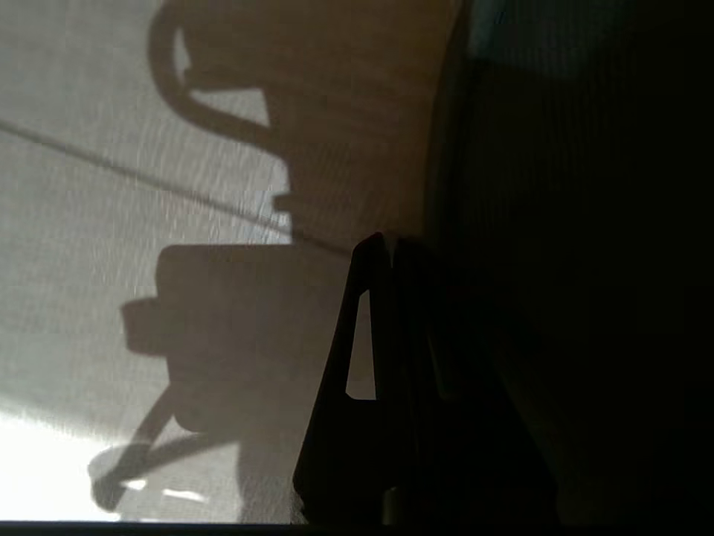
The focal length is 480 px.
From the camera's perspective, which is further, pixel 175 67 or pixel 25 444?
pixel 25 444

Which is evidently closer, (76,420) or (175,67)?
(175,67)

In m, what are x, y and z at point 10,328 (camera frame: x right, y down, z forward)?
(-0.082, 0.014, 0.111)

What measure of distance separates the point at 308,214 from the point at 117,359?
5.8cm

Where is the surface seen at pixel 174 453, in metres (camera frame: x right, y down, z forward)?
(-0.047, 0.048, 0.121)

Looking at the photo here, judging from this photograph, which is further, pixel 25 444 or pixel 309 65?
pixel 25 444

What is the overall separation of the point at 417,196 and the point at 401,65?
0.091 ft

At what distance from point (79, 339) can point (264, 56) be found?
0.078 m

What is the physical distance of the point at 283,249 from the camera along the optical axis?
4.27 inches

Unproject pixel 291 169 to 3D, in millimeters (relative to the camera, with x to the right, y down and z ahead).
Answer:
(-14, -21, 104)

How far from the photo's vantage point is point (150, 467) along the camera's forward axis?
0.122 m

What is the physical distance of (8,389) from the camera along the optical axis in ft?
0.378

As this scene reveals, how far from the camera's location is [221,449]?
12.2 cm

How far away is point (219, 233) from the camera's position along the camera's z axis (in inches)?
4.23

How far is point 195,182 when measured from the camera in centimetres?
10.4

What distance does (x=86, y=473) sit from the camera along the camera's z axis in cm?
12.2

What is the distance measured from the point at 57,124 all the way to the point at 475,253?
0.094 metres

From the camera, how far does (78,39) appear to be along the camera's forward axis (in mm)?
96

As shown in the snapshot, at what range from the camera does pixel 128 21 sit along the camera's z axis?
0.096 metres
